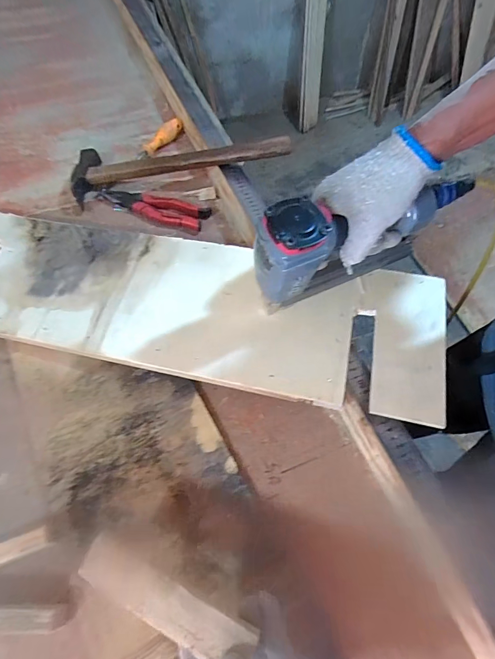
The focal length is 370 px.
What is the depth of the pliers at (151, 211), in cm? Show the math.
Edge pixels: (92, 191), (209, 218)
Physical size across the view ~ 21.0 cm
Apparent size = sqrt((209 - 92)**2 + (218 - 191)**2) = 120 px
Distance from the camera = focal length * physical size / apparent size = 370 * 21.0 / 120 = 64.8 cm
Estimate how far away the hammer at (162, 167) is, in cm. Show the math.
Edge pixels: (72, 196), (290, 138)
Physical size across the view ~ 39.1 cm
Apparent size = sqrt((290 - 72)**2 + (196 - 138)**2) = 226 px
Distance from the camera = focal length * physical size / apparent size = 370 * 39.1 / 226 = 64.0 cm
